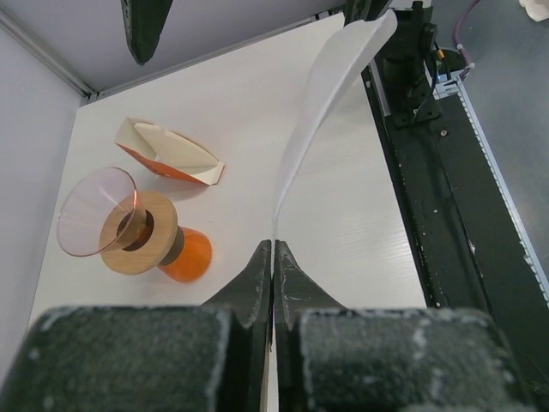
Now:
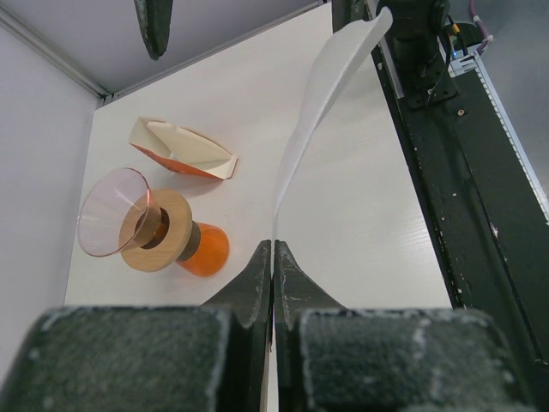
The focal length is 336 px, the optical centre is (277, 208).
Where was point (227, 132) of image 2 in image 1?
[215, 138]
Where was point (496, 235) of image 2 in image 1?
[473, 252]
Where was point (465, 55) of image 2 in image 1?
[448, 79]
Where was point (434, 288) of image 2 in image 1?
[414, 301]
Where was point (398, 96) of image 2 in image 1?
[385, 114]
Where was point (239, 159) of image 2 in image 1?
[226, 165]
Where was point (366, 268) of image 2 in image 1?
[349, 279]
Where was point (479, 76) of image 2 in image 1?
[461, 100]
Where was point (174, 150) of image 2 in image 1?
[160, 153]
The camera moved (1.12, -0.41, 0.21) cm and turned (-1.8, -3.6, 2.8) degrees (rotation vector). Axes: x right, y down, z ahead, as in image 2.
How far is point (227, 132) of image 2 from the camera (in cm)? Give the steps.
In image 1: (215, 138)
Lens distortion: small
Without the rotation = (215, 138) rotated by (1.8, 3.6, -2.8) degrees = (233, 130)
Parallax in x = 233 − 227 = 6 px, too small to triangulate
Estimated depth ≈ 66.7 cm
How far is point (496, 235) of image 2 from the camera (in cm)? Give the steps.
In image 1: (473, 252)
Lens distortion: small
Without the rotation = (473, 252) rotated by (1.8, 3.6, -2.8) degrees = (503, 232)
Parallax in x = 503 − 496 = 7 px, too small to triangulate
Estimated depth ≈ 41.9 cm
